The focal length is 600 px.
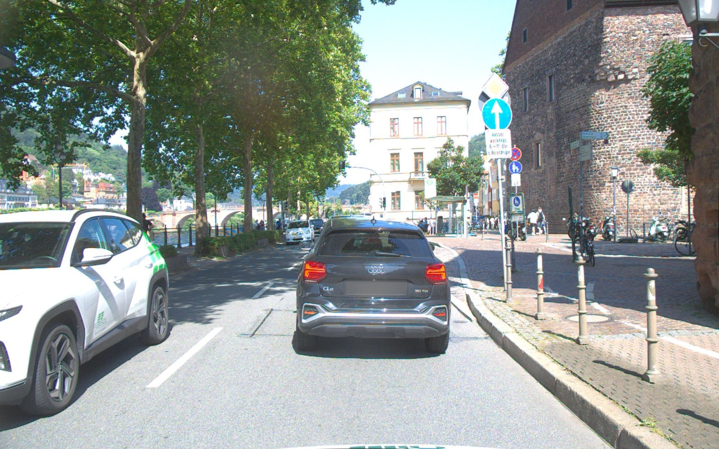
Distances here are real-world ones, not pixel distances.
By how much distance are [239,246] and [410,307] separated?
25.4 m

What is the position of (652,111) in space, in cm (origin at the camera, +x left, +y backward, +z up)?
(-890, -1873, 324)

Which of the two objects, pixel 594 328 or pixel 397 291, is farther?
pixel 594 328

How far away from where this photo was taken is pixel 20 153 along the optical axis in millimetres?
21082

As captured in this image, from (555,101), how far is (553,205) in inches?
292

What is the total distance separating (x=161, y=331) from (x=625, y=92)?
1482 inches

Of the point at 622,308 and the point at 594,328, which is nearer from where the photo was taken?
the point at 594,328

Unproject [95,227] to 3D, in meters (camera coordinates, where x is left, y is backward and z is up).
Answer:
(2.83, -6.34, -0.07)

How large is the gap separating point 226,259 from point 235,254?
7.62ft

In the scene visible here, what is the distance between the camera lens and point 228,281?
15408 mm

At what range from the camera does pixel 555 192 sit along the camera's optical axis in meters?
45.6

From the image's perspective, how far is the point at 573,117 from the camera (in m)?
42.8

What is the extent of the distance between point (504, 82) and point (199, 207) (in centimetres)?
1901

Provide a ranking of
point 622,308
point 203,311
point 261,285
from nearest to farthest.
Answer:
point 622,308 < point 203,311 < point 261,285

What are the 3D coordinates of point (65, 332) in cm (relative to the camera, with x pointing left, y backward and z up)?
(250, -504, -89)

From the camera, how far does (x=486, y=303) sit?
962 centimetres

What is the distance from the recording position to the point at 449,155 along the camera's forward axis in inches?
1746

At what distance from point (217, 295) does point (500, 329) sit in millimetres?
6793

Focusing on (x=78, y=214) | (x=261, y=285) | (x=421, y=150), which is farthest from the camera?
(x=421, y=150)

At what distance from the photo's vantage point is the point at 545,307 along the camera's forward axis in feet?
29.0

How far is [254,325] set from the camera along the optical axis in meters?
8.43

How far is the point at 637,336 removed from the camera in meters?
6.66

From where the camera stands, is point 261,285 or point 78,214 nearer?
point 78,214
